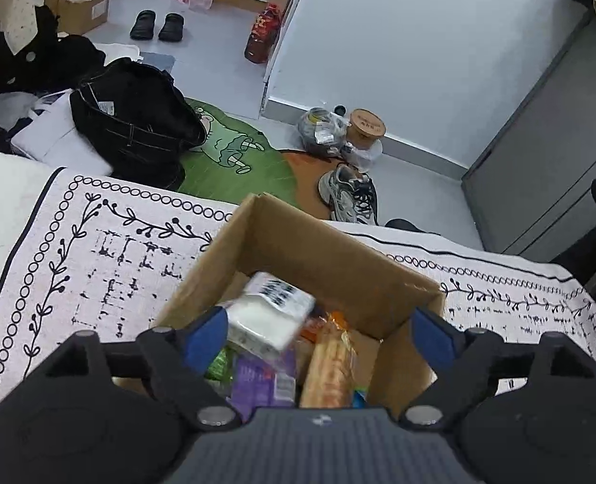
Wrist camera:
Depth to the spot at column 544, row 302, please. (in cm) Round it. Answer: Approx. 40 cm
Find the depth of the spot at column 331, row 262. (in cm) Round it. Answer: Approx. 26 cm
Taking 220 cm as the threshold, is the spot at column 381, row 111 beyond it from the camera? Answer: No
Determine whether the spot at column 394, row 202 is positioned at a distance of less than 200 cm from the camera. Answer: Yes
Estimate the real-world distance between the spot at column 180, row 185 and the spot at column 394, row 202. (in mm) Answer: Approx. 727 mm
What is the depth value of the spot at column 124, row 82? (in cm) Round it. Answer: Approx. 77 cm
